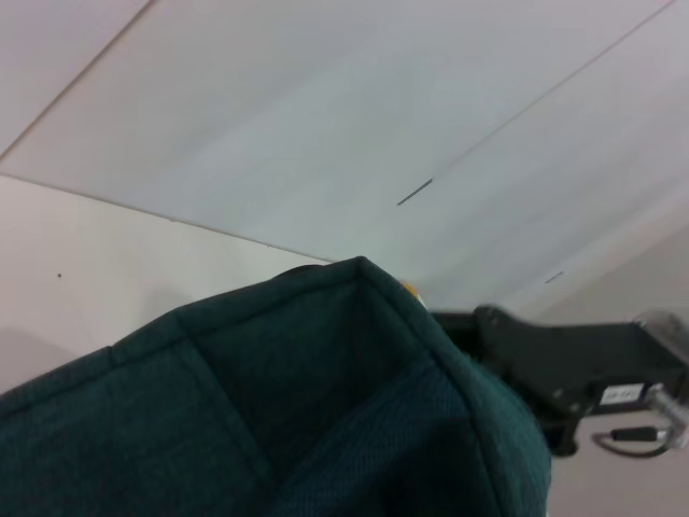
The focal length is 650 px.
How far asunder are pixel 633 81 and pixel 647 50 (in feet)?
0.161

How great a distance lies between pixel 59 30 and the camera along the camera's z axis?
315mm

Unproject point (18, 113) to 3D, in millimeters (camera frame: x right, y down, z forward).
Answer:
(-167, -78, 347)

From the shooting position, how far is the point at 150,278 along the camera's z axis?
0.440 meters

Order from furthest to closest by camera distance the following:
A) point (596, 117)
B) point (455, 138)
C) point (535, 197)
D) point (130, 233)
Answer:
point (535, 197), point (596, 117), point (455, 138), point (130, 233)

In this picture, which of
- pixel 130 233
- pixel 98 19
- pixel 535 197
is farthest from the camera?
pixel 535 197

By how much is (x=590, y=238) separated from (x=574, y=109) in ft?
1.756

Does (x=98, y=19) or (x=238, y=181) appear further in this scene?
(x=238, y=181)

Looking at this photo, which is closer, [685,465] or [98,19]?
[98,19]

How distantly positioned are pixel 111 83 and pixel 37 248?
0.101m

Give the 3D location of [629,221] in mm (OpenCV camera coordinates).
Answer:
(501, -69, 1137)

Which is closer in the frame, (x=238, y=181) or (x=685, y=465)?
(x=238, y=181)

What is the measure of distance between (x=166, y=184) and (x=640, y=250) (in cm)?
124.2

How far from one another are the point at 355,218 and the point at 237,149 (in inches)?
7.97

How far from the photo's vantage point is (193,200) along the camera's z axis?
49.0 cm

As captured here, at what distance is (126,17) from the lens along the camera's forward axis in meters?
0.327

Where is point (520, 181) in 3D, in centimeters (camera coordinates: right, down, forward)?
(20.6, -9.0, 74.2)

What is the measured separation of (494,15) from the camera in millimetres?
452

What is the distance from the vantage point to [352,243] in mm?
690

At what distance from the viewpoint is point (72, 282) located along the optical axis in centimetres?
37.9

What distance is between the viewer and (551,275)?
124.0 cm

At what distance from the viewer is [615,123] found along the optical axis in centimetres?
71.7

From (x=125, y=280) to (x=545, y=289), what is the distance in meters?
1.064
